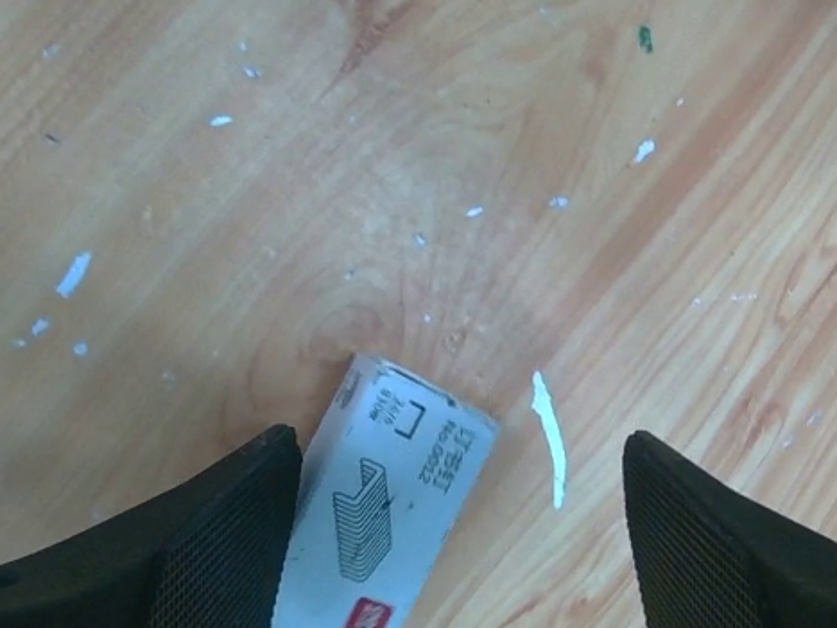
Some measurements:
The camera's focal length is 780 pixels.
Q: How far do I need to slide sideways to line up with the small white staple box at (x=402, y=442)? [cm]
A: 1.1 cm to the left
